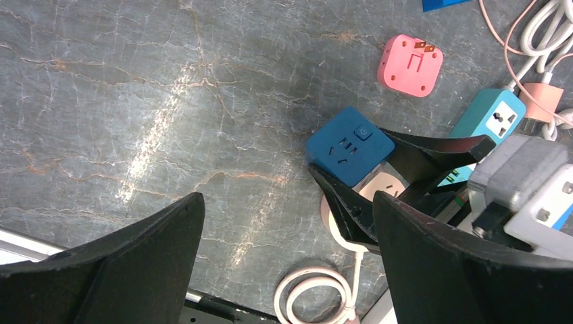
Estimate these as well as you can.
Of the blue block located at (349, 146) and the pink plastic plug, the camera is closer to the blue block.
To fit around the blue block located at (349, 146), the fingers should spread 6 cm.
